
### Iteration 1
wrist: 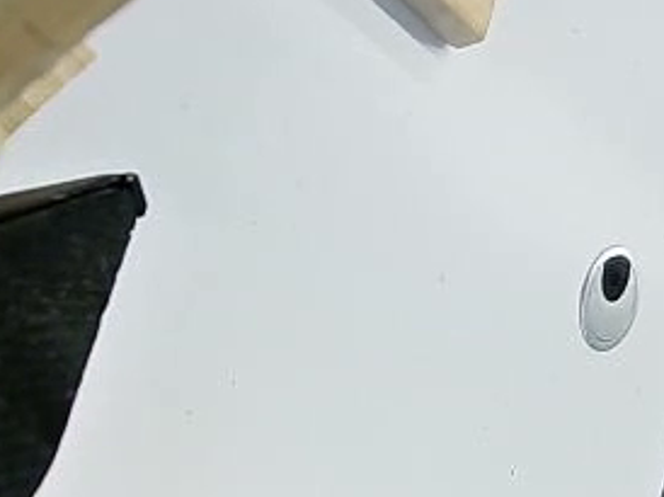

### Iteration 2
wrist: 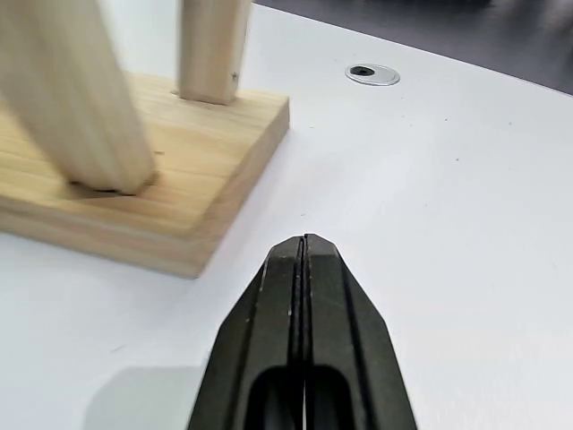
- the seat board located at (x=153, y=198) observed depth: 4.9 in
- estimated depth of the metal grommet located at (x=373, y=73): 12.3 in
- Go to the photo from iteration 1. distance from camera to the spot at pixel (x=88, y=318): 3.6 in
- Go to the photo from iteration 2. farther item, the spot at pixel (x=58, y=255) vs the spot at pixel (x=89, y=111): the spot at pixel (x=58, y=255)
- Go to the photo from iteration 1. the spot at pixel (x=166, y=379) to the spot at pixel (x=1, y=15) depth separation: 7.0 in
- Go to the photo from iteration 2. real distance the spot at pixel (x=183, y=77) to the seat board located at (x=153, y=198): 4.0 in
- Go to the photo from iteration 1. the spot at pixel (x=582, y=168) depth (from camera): 13.9 in
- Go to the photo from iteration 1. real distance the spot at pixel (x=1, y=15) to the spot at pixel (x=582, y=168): 12.8 in
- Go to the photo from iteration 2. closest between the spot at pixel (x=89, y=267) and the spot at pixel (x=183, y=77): the spot at pixel (x=89, y=267)
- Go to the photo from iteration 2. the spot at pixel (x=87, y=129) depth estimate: 3.9 in
